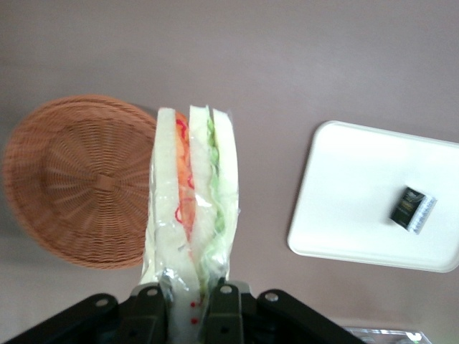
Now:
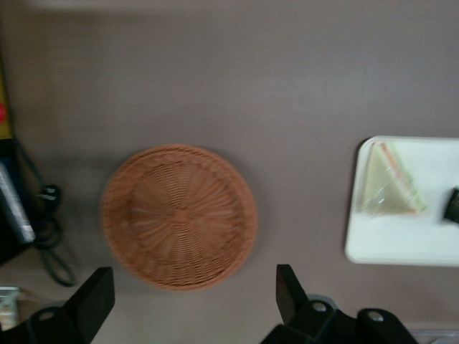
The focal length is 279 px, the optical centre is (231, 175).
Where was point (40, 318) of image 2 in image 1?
on the gripper
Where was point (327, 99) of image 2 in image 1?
[287, 71]
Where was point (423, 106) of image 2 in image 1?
[387, 95]
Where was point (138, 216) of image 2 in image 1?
[54, 178]
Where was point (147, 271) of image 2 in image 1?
[59, 242]
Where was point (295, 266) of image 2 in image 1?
[233, 252]
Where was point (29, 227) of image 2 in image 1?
out of view
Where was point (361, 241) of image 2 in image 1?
[304, 232]
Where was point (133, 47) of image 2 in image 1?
out of view
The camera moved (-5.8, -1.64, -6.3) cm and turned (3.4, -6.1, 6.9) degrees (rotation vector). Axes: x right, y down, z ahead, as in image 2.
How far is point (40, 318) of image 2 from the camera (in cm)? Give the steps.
In image 1: it moves with the camera, so can't triangulate
Depth ~ 9.8 cm
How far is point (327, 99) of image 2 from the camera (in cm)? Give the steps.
In image 1: (287, 71)
Lens distortion: small
With the camera's turn undone = (287, 71) rotated by (-3.4, 6.1, -6.9) degrees = (305, 79)
Disparity in x = 305 - 327 = -22 px
Pixels from centre = 305 - 231 = 74 px
Depth = (focal length * move right - pixels from centre * move ahead) / disparity = (279 * (-5.8) - 74 * (-6.3)) / (-22) = (-1618.2 - (-466.2)) / (-22) = -1152 / (-22) = 52.4 cm
